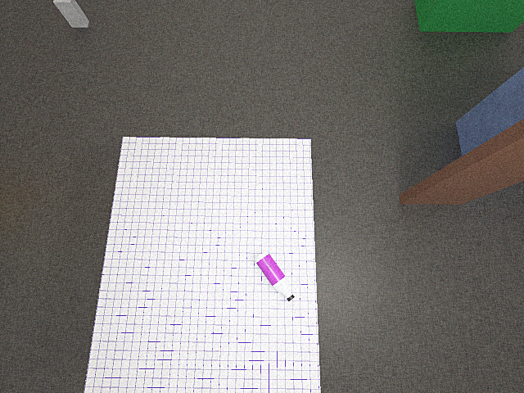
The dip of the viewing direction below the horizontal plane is 74°.
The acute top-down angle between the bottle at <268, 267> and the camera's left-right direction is 54°.
